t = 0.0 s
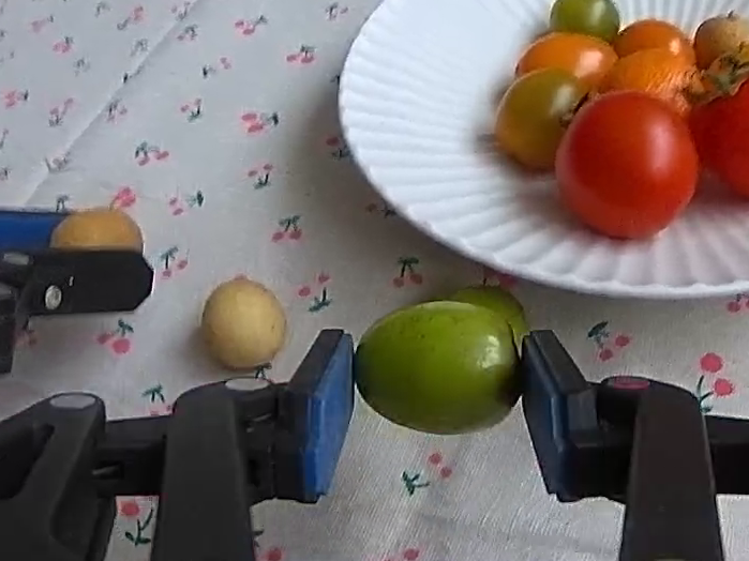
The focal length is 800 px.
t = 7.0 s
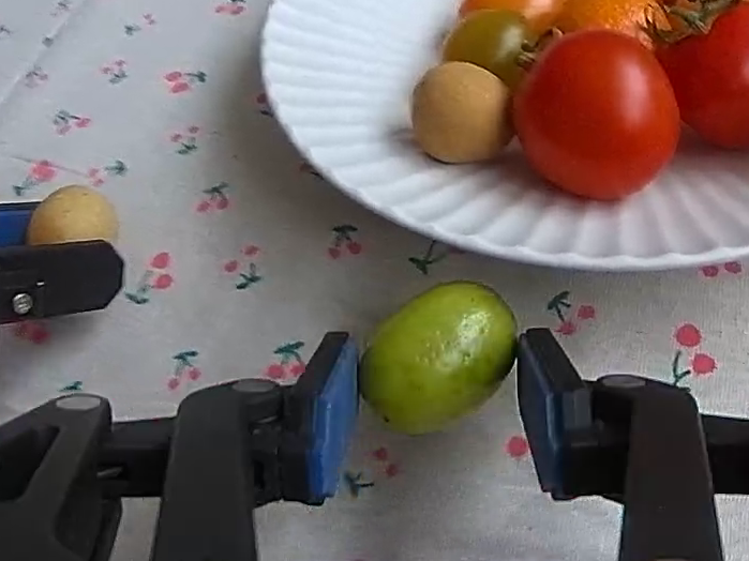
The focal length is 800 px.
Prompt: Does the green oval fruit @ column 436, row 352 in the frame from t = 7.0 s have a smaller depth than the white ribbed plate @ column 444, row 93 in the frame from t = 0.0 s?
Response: Yes.

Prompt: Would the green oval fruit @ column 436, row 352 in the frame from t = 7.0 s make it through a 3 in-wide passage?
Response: Yes.

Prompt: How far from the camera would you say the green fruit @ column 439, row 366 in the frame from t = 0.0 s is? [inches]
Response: About 5.2 in.

